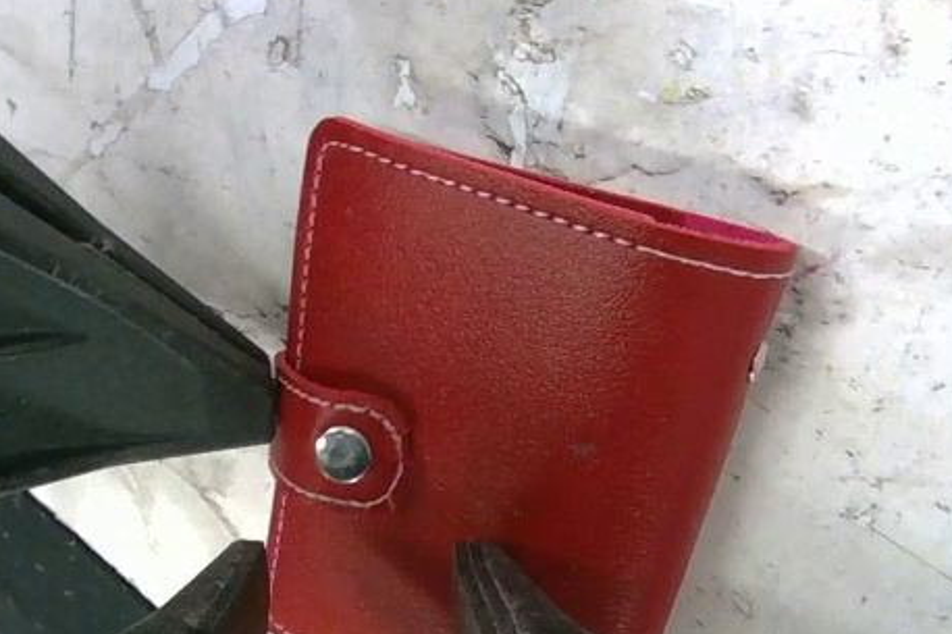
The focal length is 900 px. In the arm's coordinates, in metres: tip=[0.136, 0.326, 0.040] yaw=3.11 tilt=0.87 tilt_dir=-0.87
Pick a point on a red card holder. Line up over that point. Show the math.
Red card holder: pixel (529, 319)
Going straight down, the gripper lands at: (392, 545)
Offset right in the picture ≈ 0.027 m
Offset up in the picture ≈ 0.042 m
Picture right, in the arm's axes = (cos(yaw), sin(yaw)) = (cos(3.11), sin(3.11)) = (-1.000, 0.032)
Picture up, in the arm's axes = (-sin(yaw), cos(yaw)) = (-0.032, -1.000)
Move = offset right × picture right + offset up × picture up = 0.027 × (-1.000, 0.032) + 0.042 × (-0.032, -1.000) = (-0.028, -0.041) m
Goal = tip + move = (0.136, 0.326) + (-0.028, -0.041) = (0.108, 0.285) m
Length of the move = √((-0.028)² + (-0.041)²) = 0.050 m
Lined up to begin with (within 0.02 m)? 0.050 ≥ 0.02, so no
